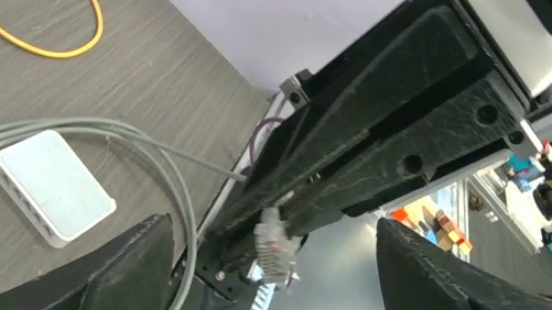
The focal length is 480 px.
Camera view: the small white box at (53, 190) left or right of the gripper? Left.
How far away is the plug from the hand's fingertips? 3.7 centimeters.
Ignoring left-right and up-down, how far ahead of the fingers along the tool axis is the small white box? 18.7 centimeters.
